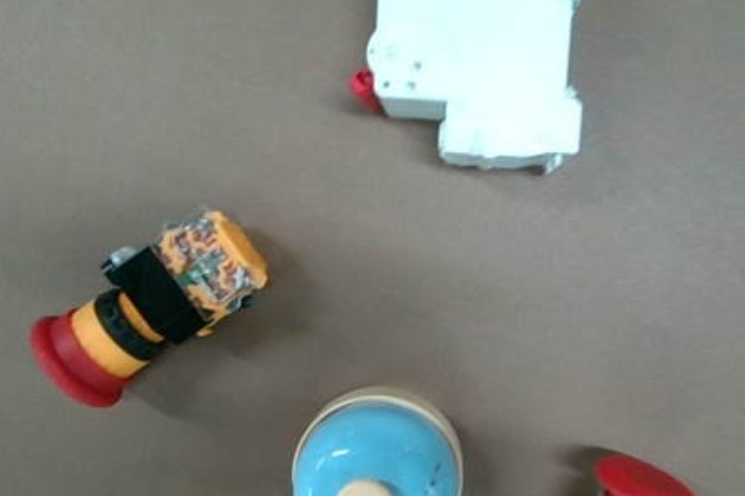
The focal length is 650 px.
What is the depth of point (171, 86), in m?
0.24
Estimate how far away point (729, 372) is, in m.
0.25
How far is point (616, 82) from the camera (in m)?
0.23
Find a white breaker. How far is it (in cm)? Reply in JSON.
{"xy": [482, 37], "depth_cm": 20.1}
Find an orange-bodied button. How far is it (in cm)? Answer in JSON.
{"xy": [156, 307], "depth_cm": 21.6}
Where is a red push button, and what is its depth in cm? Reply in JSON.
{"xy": [646, 491], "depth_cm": 21.9}
